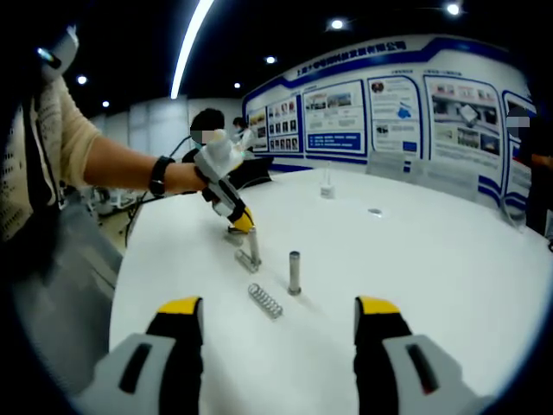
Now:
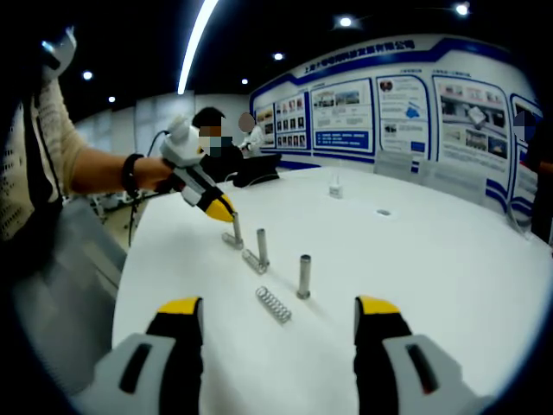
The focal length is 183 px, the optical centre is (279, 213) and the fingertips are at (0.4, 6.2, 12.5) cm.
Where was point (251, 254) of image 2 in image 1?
[243, 254]
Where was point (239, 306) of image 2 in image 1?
[233, 303]
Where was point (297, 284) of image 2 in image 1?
[288, 281]
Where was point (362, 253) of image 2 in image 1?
[354, 251]
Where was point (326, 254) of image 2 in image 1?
[317, 252]
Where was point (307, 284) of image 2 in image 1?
[297, 280]
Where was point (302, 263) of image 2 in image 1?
[292, 259]
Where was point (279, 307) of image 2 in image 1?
[270, 303]
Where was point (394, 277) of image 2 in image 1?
[387, 275]
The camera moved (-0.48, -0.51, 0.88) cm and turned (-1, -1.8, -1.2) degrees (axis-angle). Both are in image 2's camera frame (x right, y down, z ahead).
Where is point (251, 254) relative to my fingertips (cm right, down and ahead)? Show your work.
Match in image 1: (243, 254)
Lens distortion: small
Without the rotation = (243, 254) rotated by (1, 1.8, 1.2) degrees = (248, 250)
Parallax in y = 250 - 254 = -4 px, too small to triangulate
Depth by eye ≈ 27.4 cm
Right of the camera ≈ -4.4 cm
Down from the camera ≈ 6.3 cm
From the fingertips = (right, down, depth) - fingertips = (-4.4, 6.3, 27.4) - (0.4, 6.2, 12.5) = (-4.8, 0.1, 14.9) cm
Between the fingers? no
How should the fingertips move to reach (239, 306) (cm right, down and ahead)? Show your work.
Match in image 1: (233, 303)
Lens distortion: too large to triangulate
Depth by eye ≈ 18.8 cm
Right of the camera ≈ -4.6 cm
Down from the camera ≈ 10.7 cm
From the fingertips = (right, down, depth) - fingertips = (-4.6, 10.7, 18.8) - (0.4, 6.2, 12.5) = (-5.0, 4.5, 6.3) cm
Between the fingers? no
